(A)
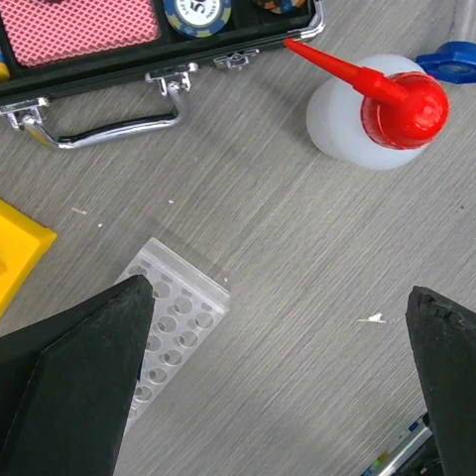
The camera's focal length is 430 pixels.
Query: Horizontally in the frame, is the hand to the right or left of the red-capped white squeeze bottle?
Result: left
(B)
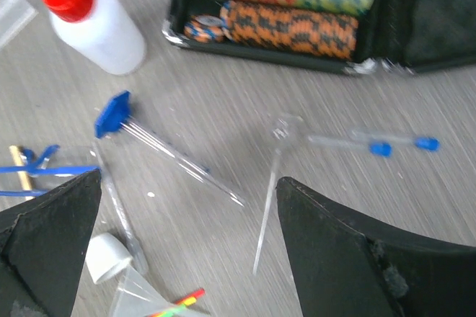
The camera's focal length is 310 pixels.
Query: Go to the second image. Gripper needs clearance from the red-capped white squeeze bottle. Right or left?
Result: right
